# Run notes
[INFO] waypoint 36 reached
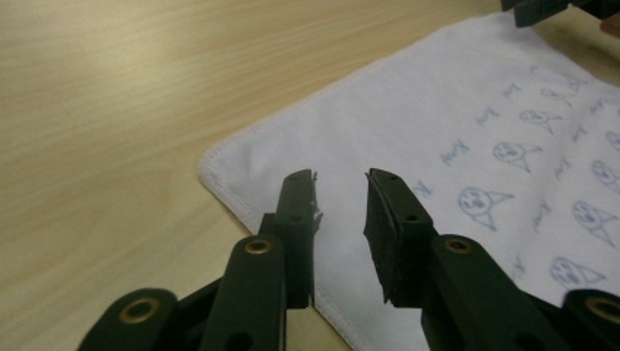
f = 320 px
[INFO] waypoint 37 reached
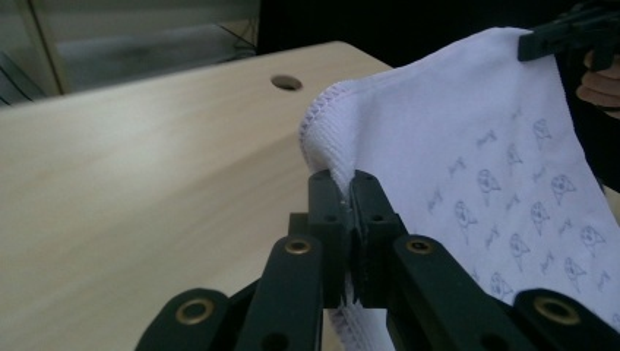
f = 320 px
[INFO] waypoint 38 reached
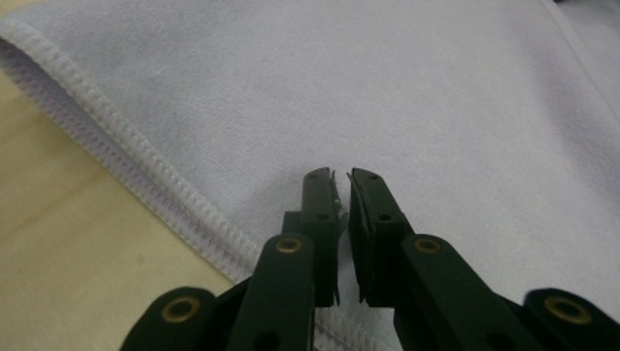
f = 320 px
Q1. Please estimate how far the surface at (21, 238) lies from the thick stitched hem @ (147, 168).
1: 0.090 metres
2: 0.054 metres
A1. 2

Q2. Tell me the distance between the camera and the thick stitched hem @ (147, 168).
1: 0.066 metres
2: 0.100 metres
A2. 2

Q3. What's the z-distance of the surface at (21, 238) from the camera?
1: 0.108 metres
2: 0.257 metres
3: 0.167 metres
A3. 1

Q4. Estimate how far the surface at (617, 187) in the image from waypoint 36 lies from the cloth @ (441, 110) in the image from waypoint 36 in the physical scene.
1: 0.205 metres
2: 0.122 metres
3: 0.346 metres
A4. 2

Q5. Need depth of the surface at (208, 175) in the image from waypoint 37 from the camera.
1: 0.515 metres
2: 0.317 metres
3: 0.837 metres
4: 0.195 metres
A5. 2

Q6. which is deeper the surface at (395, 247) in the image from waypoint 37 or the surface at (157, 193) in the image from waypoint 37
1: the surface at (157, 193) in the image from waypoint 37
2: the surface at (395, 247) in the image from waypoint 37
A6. 1

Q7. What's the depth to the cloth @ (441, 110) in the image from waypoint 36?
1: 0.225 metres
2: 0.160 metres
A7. 1

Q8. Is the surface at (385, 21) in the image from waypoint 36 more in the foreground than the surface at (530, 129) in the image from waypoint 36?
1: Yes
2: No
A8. 2

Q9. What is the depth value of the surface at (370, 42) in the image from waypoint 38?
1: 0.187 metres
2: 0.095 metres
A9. 1

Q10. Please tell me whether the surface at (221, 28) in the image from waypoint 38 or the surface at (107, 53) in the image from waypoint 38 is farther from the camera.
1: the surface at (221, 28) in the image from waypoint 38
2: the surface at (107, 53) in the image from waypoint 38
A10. 1

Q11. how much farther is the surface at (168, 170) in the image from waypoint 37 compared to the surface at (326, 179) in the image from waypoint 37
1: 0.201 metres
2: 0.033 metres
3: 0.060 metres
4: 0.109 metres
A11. 1

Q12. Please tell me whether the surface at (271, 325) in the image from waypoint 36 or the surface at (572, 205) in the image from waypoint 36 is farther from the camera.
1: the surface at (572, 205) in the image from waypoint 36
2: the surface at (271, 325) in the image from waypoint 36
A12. 1

